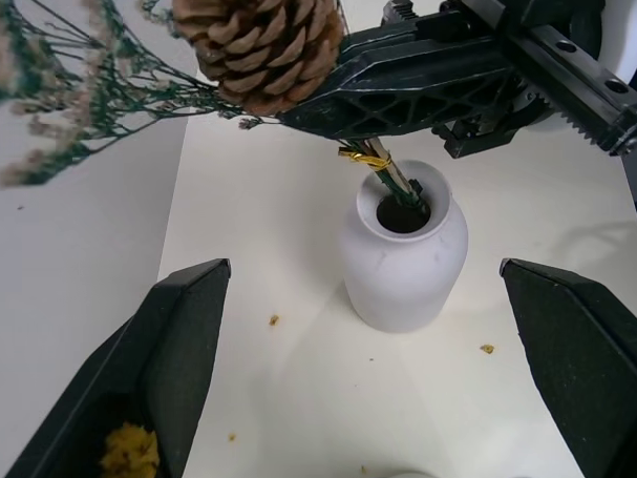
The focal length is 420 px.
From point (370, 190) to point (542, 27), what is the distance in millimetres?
101

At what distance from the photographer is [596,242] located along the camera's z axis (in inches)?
11.87

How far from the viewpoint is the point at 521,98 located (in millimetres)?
125

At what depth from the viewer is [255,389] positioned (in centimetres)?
30.7

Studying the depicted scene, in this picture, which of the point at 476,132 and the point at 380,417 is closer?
the point at 476,132

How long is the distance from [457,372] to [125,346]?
0.875ft

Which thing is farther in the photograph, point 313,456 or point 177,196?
point 177,196

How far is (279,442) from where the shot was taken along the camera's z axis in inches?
11.42

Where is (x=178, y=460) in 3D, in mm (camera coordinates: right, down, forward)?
(-24, 38, 70)

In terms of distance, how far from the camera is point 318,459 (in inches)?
11.07

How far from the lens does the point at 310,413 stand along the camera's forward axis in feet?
0.964

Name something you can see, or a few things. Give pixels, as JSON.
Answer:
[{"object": "thin gold wire", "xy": [367, 159]}]

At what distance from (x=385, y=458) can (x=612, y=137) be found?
24.8 centimetres

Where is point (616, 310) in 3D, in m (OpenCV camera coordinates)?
(0.051, 0.012, 0.068)

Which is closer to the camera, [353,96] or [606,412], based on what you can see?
[606,412]

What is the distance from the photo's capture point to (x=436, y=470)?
266 mm

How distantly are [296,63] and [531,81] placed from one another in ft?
0.218

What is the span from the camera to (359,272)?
0.211 meters
